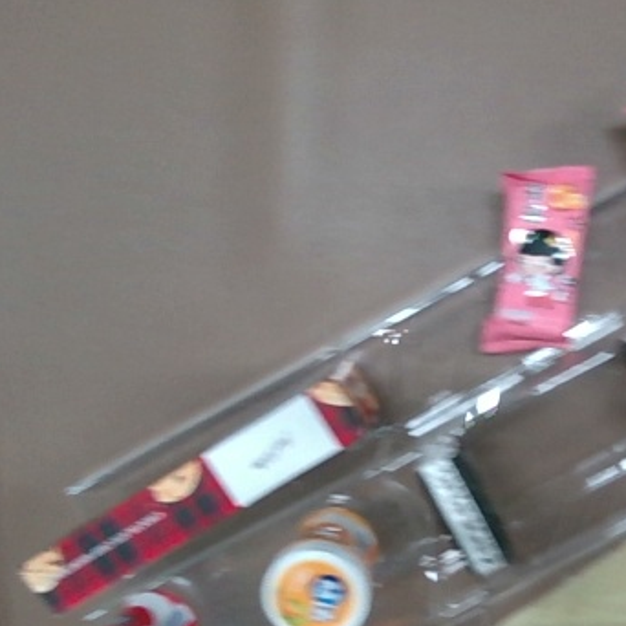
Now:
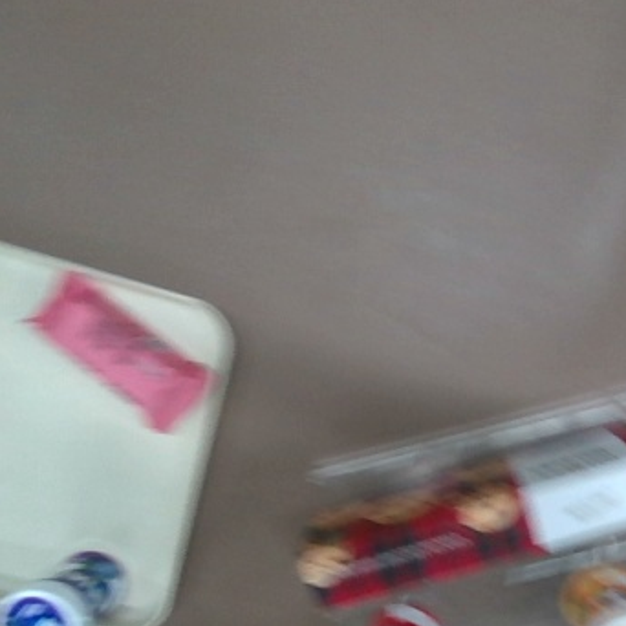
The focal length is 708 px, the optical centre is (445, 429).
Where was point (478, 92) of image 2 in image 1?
[119, 83]
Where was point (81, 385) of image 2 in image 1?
out of view
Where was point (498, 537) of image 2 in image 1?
[188, 503]
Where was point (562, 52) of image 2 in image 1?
[187, 20]
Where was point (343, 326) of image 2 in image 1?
[64, 342]
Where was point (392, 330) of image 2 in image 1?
[111, 333]
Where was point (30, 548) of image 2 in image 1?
out of view
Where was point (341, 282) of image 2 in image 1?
[50, 300]
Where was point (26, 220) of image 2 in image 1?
out of view
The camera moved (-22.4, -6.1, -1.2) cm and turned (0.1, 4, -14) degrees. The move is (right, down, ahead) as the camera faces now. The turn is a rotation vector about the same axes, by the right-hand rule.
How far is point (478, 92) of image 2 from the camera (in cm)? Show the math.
Same point in image 1: (119, 83)
Lens distortion: small
Without the rotation = (119, 83) rotated by (-0.1, -4, 14) degrees = (156, -3)
Shift in x = 156 − 478 = -322 px
Pixels from centre = 156 − 445 = -289 px
Depth = (focal length × move right − pixels from centre × move ahead) / shift = (708 × (-22.4) − (-289) × (-1.2)) / (-322) = (-15859.2 − 346.8) / (-322) = -16206 / (-322) = 50.3 cm
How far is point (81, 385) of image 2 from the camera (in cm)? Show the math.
Same point in image 1: out of view, so can't triangulate
Depth ≈ 52.1 cm
